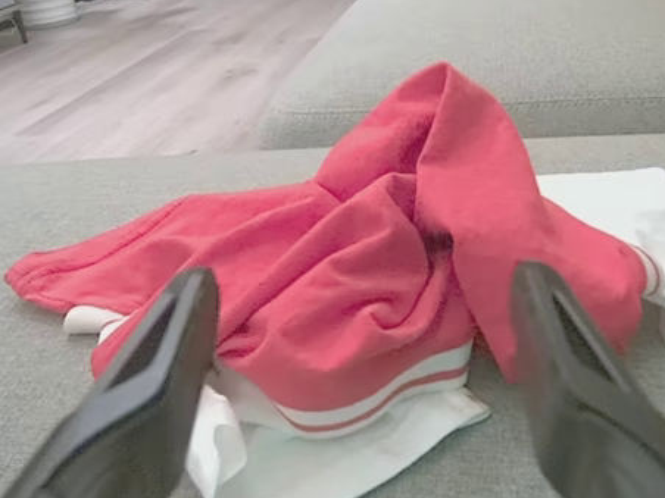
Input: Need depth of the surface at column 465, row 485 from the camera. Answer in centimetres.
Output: Somewhere near 22.8 centimetres.
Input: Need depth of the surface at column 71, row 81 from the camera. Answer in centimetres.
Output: Somewhere near 246.6 centimetres.
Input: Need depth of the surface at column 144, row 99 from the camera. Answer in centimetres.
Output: Somewhere near 214.3 centimetres.
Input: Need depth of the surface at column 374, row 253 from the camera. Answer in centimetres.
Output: Somewhere near 23.4 centimetres.
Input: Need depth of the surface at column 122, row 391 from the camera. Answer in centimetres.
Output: Somewhere near 8.6 centimetres.
